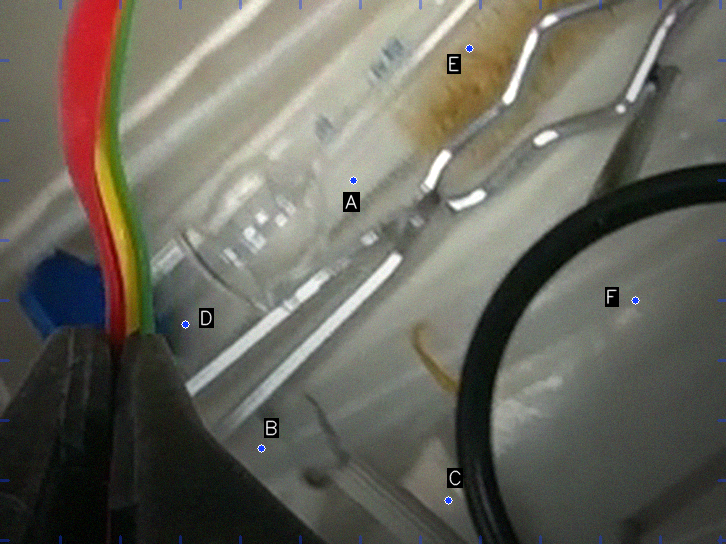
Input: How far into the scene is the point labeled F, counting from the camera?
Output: The depth is 29.4 cm.
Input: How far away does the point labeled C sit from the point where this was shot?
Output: I'd estimate 31.6 cm.
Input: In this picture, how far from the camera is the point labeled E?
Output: That's 29.2 cm.
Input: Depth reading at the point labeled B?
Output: 33.4 cm, roughly.
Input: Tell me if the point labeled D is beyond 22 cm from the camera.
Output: yes
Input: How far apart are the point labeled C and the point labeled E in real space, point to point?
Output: About 11.9 cm apart.
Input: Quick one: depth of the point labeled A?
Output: It's 30.9 cm away.
